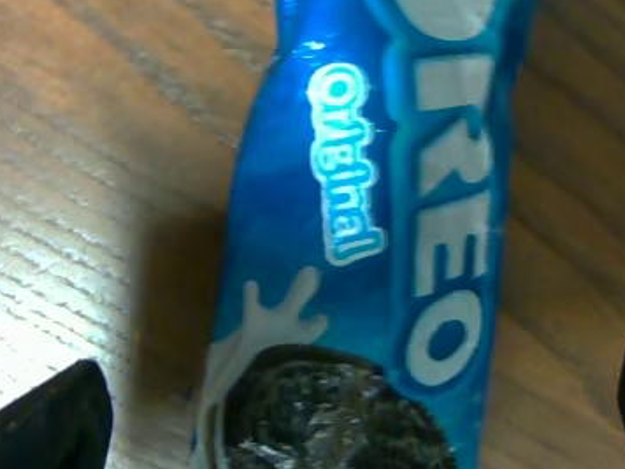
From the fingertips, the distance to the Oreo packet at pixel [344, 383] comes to 0.003 meters.
